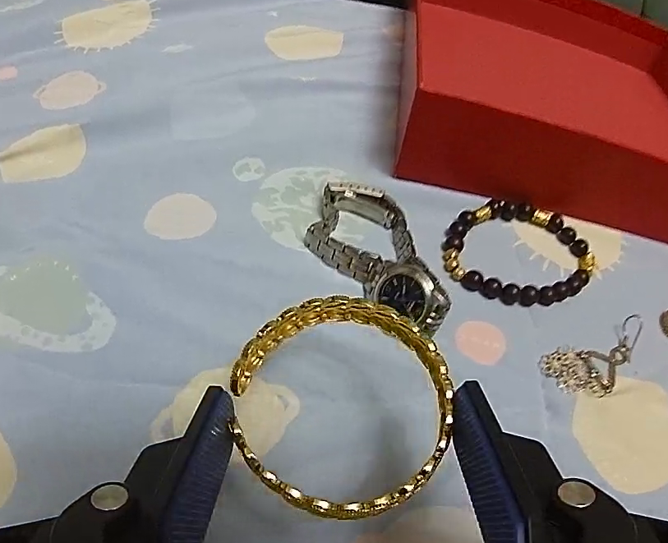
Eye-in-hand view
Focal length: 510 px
Give an estimate of the distance between the silver watch at (377, 255) and the surface at (319, 438). Answer in mm.
Going straight from the silver watch at (377, 255) to the surface at (319, 438) covers 71 millimetres.
distance from the surface at (63, 461) to the surface at (31, 264) (mm)?
distance from the surface at (63, 461) to the surface at (31, 264) is roughly 82 millimetres
Compute the depth of the silver watch at (377, 255) in camera coordinates. Answer in mm.
Along the camera's viewing axis, the silver watch at (377, 255) is 187 millimetres out.
